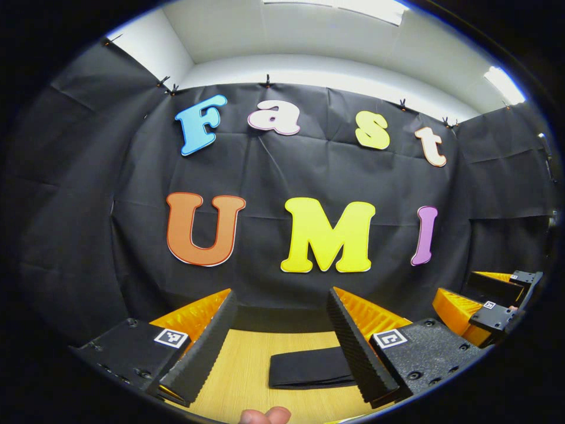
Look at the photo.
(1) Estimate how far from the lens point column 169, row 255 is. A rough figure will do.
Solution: 60 centimeters
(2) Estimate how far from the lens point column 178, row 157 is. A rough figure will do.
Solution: 63 centimeters
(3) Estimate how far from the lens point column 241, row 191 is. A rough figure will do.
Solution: 63 centimeters
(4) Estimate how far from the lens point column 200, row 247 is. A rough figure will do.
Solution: 61 centimeters
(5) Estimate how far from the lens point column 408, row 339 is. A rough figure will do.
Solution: 4 centimeters
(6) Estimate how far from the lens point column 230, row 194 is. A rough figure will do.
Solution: 62 centimeters
